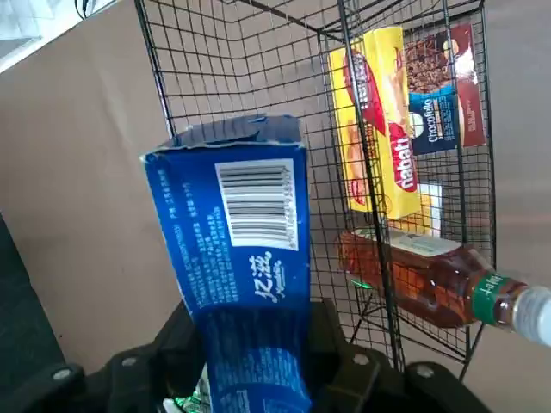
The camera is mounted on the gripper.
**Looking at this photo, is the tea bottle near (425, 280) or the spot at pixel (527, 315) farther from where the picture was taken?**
The tea bottle near (425, 280).

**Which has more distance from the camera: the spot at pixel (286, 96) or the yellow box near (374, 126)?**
The spot at pixel (286, 96).

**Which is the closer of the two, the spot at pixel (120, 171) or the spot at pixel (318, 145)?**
The spot at pixel (318, 145).

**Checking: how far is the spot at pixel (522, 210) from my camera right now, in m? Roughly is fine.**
Roughly 0.50 metres.

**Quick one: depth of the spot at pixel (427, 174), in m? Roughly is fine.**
Roughly 0.54 metres.

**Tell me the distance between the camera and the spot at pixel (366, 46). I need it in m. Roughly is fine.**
Roughly 0.34 metres.

